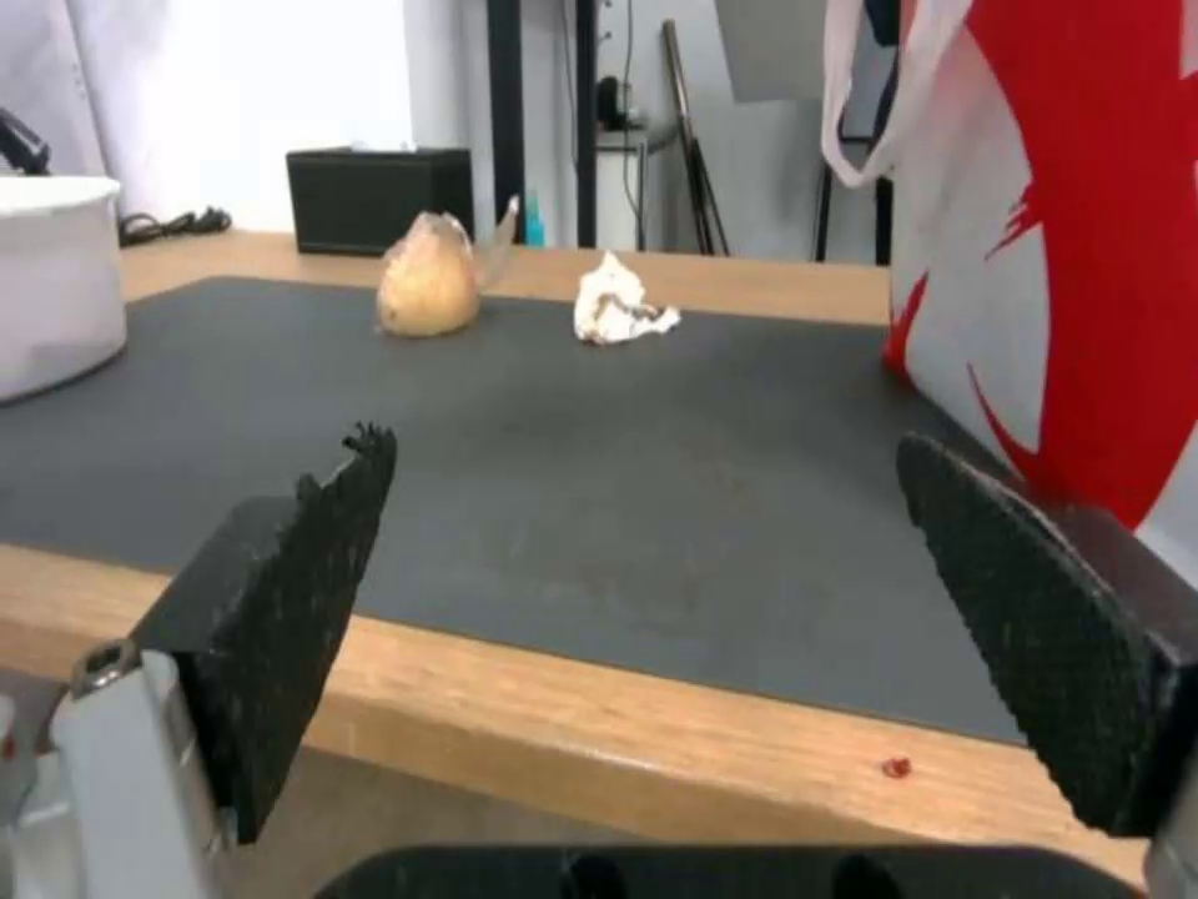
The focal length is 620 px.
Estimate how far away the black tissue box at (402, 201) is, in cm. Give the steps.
Physical span ≈ 22.5 cm
Edge pixels: (292, 201), (472, 201)
Span in pixels = 472 − 292 = 180 px
Distance from the camera = focal length × physical span / span in pixels = 620 × 22.5 / 180 = 77.5 cm
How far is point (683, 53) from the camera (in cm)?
273.2
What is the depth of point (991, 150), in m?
0.258
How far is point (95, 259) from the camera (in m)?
0.427
